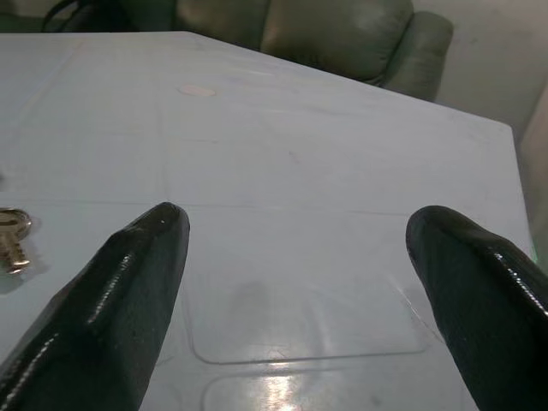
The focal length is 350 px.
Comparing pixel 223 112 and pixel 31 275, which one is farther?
pixel 223 112

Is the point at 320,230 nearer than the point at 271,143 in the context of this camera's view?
Yes

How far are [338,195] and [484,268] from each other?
7.69 inches

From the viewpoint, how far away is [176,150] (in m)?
0.279

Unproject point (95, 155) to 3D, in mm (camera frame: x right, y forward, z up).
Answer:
(-130, 249, 36)

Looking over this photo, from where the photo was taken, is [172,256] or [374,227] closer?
[172,256]

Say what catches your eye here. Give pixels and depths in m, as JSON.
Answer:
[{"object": "single key", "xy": [10, 241], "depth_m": 0.163}]

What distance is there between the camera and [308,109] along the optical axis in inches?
17.72

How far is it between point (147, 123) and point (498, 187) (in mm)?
344

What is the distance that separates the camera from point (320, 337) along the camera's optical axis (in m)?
0.154

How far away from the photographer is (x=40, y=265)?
157 millimetres

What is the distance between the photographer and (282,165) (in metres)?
0.290

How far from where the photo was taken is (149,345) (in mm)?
72

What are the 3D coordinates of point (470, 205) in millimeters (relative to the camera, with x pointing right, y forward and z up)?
(167, 289, -1)

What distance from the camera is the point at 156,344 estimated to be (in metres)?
0.076

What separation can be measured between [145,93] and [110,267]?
14.54 inches

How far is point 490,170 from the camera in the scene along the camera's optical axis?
37.3 cm

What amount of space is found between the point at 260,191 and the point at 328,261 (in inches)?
3.10
